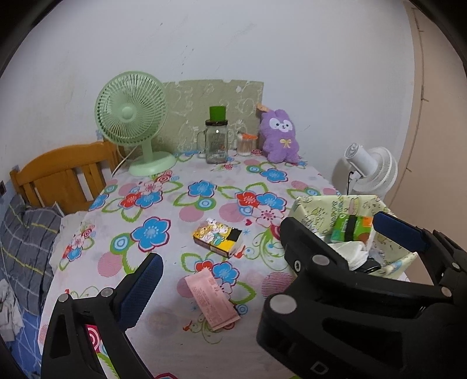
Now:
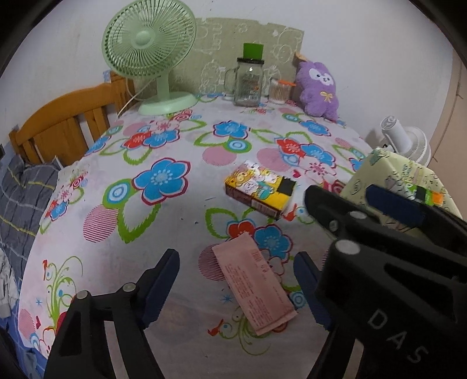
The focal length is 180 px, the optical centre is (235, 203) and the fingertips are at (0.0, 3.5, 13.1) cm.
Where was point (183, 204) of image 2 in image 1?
[166, 251]
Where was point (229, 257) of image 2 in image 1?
[195, 283]
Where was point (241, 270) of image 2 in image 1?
[202, 290]
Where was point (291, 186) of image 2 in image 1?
[237, 234]
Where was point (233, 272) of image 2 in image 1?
[197, 292]
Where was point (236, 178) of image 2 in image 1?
[200, 232]
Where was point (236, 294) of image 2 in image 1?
[199, 305]
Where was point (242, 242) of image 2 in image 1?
[203, 273]
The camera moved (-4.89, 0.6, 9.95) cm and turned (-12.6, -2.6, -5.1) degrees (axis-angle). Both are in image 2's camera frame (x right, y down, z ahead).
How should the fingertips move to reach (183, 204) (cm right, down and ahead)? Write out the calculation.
Match in image 1: (166, 251)
Lens distortion: small
Corrected for the turn = (166, 251) rotated by (12.6, 2.6, 5.1) degrees = (175, 204)
Parallax in x = 175 - 183 = -8 px, too small to triangulate
Estimated depth ~ 20.7 cm
Right of the camera ~ -6.2 cm
Down from the camera ~ 0.1 cm
Offset = (right, down, depth) - fingertips = (-6.2, 0.1, 20.7) - (0.0, 3.5, 13.1) = (-6.2, -3.4, 7.6) cm
Between the fingers? no
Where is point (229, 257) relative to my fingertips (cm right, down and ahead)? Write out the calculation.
Match in image 1: (195, 283)
Lens distortion: too large to triangulate
Estimated depth ~ 15.8 cm
Right of the camera = (x - centre x) * depth / focal length = (229 - 235) * 15.8 / 180 = -0.5 cm
Down from the camera = (y - centre y) * depth / focal length = (257 - 203) * 15.8 / 180 = 4.7 cm
Offset = (right, down, depth) - fingertips = (-0.5, 4.7, 15.8) - (0.0, 3.5, 13.1) = (-0.5, 1.2, 2.7) cm
Between the fingers? no
